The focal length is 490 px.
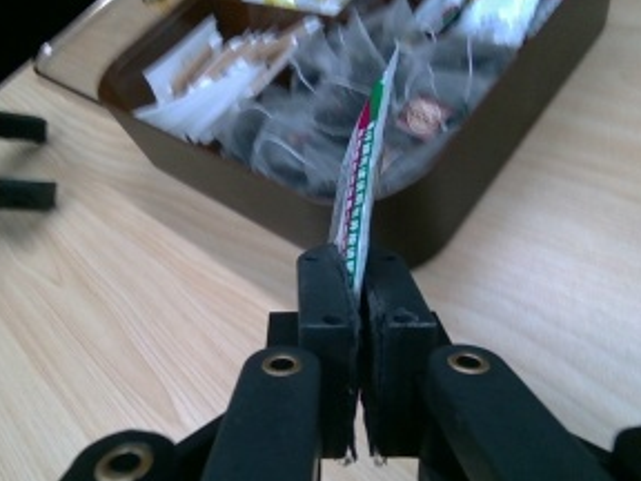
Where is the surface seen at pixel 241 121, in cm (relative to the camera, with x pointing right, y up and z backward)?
(-4.2, 6.4, -26.0)

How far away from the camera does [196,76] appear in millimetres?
339

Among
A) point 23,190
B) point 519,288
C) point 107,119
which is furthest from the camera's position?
point 107,119

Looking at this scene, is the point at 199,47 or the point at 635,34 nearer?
the point at 635,34

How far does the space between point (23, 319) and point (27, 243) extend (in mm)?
70

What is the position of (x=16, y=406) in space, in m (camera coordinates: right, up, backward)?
(-0.174, -0.095, -0.268)

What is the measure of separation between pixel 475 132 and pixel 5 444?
11.43 inches

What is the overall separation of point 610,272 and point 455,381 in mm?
186

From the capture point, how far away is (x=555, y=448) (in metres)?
0.053

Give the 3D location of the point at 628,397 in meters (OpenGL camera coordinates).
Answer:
(0.119, -0.060, -0.187)

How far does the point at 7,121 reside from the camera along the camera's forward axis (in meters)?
0.399

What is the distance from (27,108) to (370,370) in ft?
1.680

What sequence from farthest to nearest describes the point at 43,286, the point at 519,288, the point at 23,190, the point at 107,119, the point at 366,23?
the point at 107,119
the point at 23,190
the point at 43,286
the point at 366,23
the point at 519,288

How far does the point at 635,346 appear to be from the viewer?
197 mm

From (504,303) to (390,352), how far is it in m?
0.164

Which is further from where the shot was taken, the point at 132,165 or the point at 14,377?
the point at 132,165

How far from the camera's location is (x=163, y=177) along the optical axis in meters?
0.346

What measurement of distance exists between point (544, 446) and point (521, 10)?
0.261 meters

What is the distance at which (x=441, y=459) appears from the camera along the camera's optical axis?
0.070 meters

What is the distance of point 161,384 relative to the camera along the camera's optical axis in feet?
0.819

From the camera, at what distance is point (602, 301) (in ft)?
0.689

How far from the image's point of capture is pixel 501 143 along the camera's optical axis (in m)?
0.245
